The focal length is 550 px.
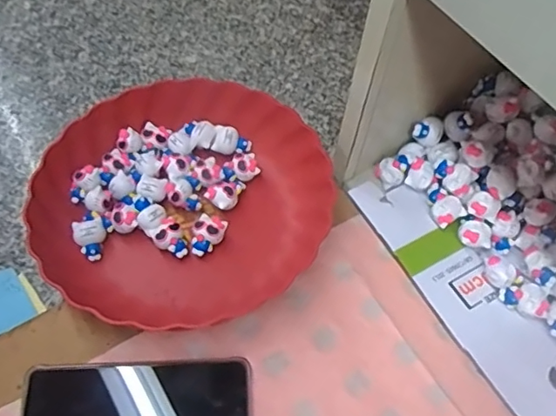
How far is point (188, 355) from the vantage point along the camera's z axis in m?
0.413

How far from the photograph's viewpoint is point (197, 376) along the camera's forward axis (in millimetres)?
406

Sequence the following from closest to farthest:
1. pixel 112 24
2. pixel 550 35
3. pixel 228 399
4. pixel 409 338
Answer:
pixel 550 35 → pixel 228 399 → pixel 409 338 → pixel 112 24

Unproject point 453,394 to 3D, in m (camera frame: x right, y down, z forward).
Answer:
(0.134, 0.144, 0.418)

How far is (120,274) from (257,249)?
11.6cm

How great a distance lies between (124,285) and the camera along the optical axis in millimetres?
447

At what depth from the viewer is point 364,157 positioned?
498 millimetres

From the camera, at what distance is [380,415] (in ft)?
1.348

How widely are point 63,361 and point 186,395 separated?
0.098 meters

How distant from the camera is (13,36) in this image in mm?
596

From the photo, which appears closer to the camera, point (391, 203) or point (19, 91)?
point (391, 203)

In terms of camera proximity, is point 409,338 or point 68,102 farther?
point 68,102

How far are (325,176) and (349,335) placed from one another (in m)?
0.132

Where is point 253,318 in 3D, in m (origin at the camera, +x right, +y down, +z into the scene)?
(-0.020, 0.088, 0.430)

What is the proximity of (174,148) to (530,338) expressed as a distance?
341 millimetres

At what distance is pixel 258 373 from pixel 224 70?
0.330 meters

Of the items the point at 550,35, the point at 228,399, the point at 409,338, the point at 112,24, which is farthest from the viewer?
the point at 112,24

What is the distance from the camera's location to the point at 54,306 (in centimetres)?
43.7

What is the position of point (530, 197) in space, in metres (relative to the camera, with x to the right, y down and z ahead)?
(0.205, -0.008, 0.455)

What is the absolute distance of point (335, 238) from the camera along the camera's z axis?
0.481m

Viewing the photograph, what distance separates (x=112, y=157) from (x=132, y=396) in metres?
0.216

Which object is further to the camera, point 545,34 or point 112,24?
point 112,24

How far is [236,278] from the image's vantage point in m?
0.447
